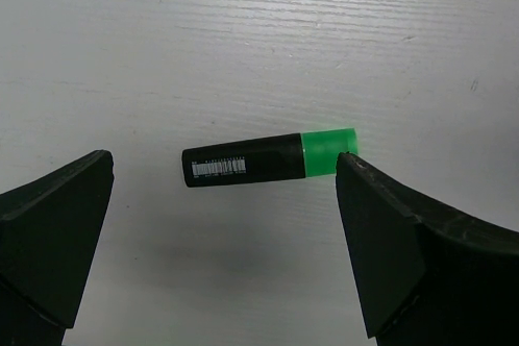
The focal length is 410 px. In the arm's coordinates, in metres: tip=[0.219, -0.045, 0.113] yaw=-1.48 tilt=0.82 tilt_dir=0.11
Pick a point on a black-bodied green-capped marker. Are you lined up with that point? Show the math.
Black-bodied green-capped marker: at (271, 157)
Spot straight below the gripper: (233, 129)
Offset right in the image ~ 0.023 m
Offset up in the image ~ -0.015 m
Image right, in the arm's axes = (cos(yaw), sin(yaw)) = (cos(-1.48), sin(-1.48)) = (0.091, -0.996)
Image up, in the arm's axes = (-sin(yaw), cos(yaw)) = (0.996, 0.091)
Move = offset right * image right + offset up * image up = 0.023 * (0.091, -0.996) + (-0.015) * (0.996, 0.091) = (-0.013, -0.024) m
New position = tip + move = (0.219, -0.045) + (-0.013, -0.024) = (0.206, -0.069) m
Length of the move = sqrt((-0.013)**2 + (-0.024)**2) = 0.027 m
Lined up (within 0.02 m)? 0.027 >= 0.02, so no
